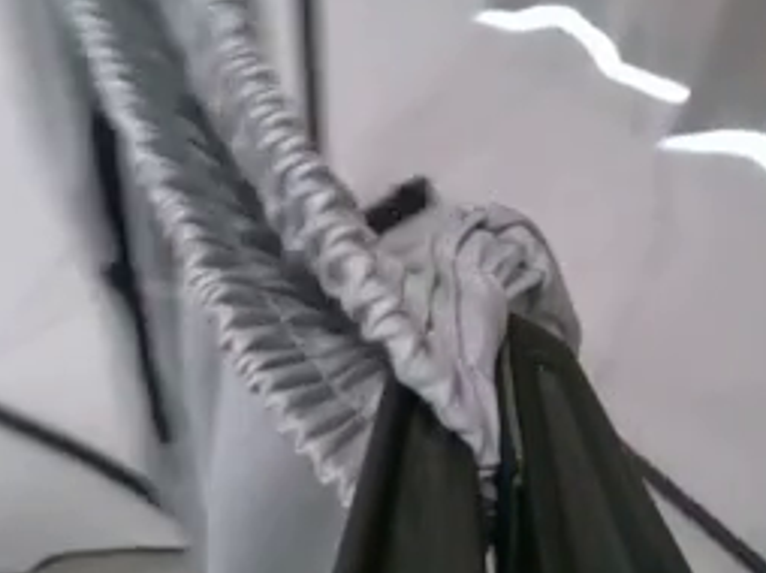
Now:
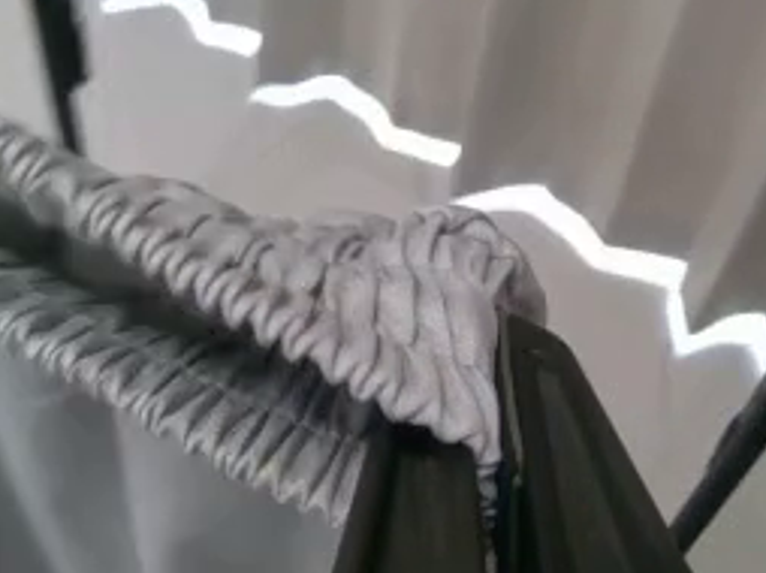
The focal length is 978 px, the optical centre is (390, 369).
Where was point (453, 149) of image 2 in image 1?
[679, 89]
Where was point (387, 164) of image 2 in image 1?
[609, 96]
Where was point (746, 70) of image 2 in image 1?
out of view
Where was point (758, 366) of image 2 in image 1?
out of view
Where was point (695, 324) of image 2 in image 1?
out of view
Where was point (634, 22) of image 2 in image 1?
out of view
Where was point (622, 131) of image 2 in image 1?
out of view
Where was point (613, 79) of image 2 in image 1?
out of view
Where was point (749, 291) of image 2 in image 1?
out of view
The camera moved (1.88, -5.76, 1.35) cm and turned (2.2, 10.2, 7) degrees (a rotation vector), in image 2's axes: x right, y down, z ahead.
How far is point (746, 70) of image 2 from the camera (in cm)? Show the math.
Same point in image 1: out of view, so can't triangulate
Estimated depth ~ 120.1 cm
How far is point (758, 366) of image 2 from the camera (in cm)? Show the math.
Same point in image 1: out of view, so can't triangulate
Estimated depth ~ 140.2 cm
